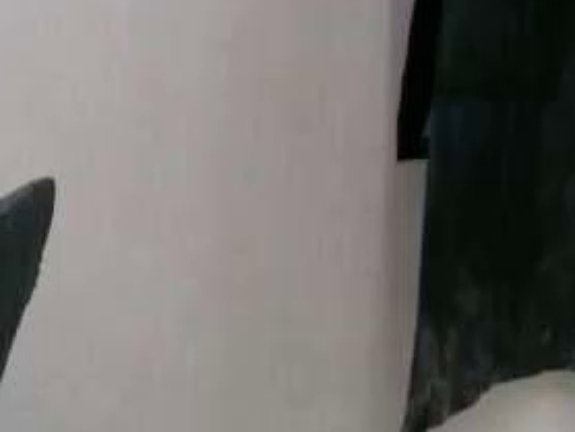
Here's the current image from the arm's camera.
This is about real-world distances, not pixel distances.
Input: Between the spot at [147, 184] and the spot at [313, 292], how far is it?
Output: Just about 10.9 centimeters.
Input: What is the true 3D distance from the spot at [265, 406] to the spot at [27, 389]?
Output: Just about 14.2 centimeters.
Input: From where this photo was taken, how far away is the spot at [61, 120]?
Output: Maybe 37.3 centimeters.
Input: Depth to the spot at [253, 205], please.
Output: 39.3 centimeters or so.
